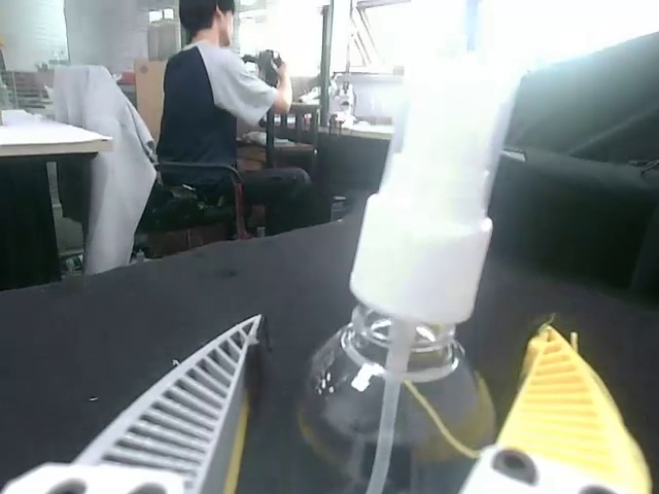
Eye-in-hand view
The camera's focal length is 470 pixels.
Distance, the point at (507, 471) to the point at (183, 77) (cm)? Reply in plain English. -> approx 177 centimeters
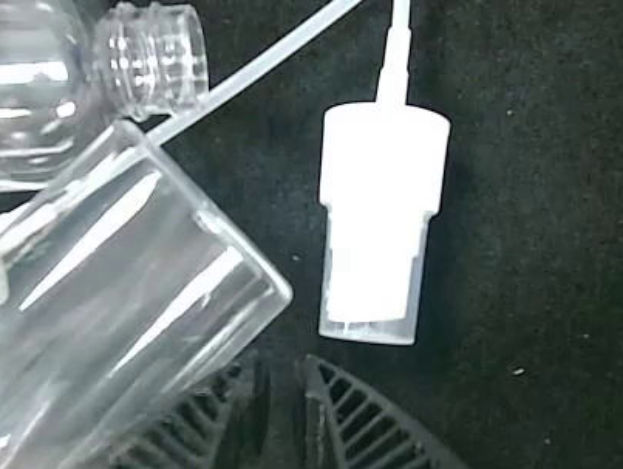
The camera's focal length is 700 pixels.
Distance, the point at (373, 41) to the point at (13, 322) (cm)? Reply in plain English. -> approx 10 centimeters
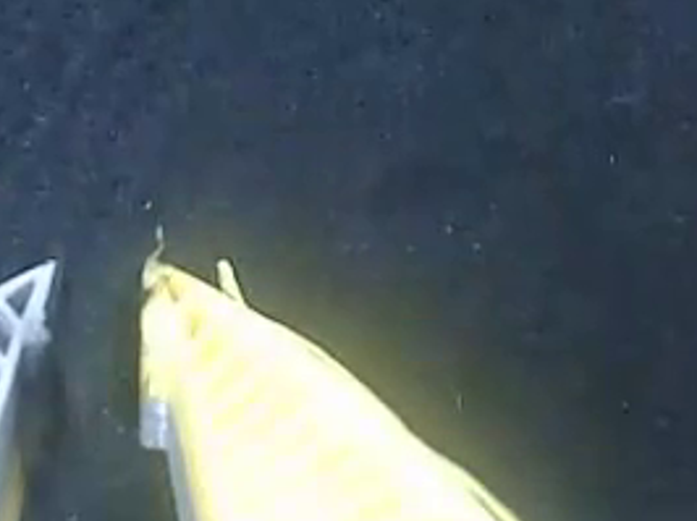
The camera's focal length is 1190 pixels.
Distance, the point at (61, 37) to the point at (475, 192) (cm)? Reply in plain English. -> approx 7 centimeters
